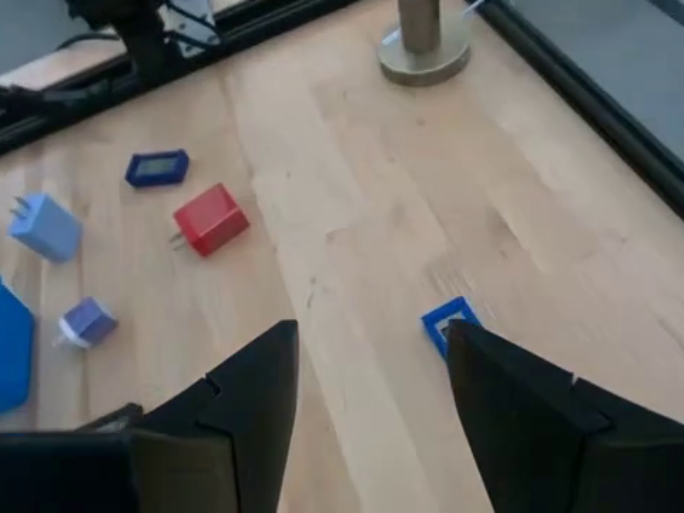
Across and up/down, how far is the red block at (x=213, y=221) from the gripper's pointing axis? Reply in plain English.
The sideways and vertical offset from the gripper's axis to the red block at (x=213, y=221) is 114 millimetres to the left and 60 millimetres down.
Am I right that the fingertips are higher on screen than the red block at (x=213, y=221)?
No.
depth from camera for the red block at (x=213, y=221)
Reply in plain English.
416 millimetres.
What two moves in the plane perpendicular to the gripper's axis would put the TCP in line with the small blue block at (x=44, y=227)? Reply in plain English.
It's 283 millimetres to the left and 71 millimetres down.
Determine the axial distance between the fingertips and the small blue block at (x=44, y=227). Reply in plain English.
Approx. 326 millimetres.
